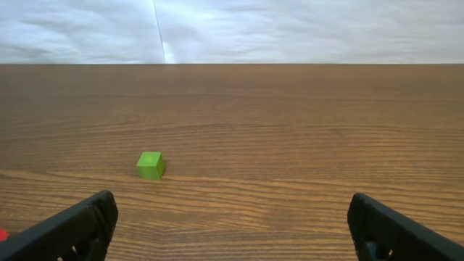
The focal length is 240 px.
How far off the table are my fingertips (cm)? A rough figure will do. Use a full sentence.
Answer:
The fingertips are 16 cm off the table.
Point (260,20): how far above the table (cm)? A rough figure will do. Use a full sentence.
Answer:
Measured up from the table, point (260,20) is at 11 cm.
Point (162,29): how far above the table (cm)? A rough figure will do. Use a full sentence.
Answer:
Point (162,29) is 9 cm above the table.
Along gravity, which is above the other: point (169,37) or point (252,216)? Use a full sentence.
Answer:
The one that's higher is point (169,37).
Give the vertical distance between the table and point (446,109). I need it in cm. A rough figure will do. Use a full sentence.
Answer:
Relative to the table, the height of point (446,109) is 0 cm.
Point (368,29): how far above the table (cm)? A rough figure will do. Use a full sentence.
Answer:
Measured up from the table, point (368,29) is at 8 cm.
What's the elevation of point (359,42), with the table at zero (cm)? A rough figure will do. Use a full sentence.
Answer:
Measured up from the table, point (359,42) is at 5 cm.
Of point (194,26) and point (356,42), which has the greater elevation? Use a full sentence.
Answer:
The one that's higher is point (194,26).
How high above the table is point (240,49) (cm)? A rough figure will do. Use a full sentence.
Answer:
Point (240,49) is 4 cm above the table.
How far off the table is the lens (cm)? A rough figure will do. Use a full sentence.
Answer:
The camera is 25 cm above the table.
